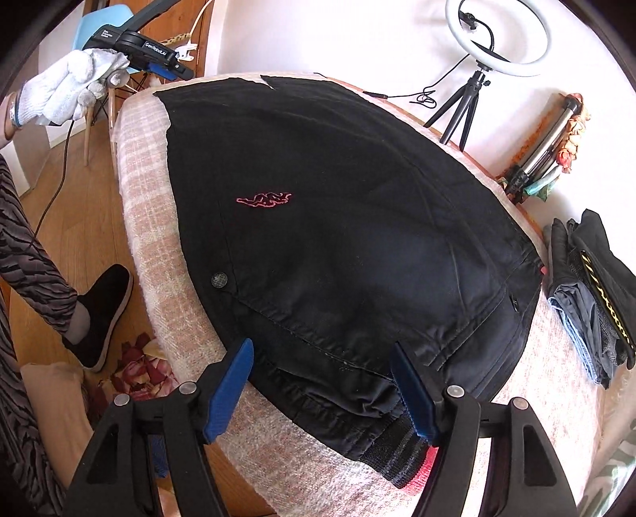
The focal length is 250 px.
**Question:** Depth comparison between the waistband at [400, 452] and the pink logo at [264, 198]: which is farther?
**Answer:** the pink logo

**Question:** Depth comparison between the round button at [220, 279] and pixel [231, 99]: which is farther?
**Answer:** pixel [231, 99]

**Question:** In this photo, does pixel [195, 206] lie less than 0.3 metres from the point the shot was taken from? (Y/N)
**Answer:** Y

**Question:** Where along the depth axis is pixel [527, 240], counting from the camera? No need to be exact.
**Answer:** about 28 centimetres

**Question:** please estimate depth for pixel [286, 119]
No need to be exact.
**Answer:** about 25 centimetres

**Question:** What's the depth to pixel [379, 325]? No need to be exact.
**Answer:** about 14 centimetres

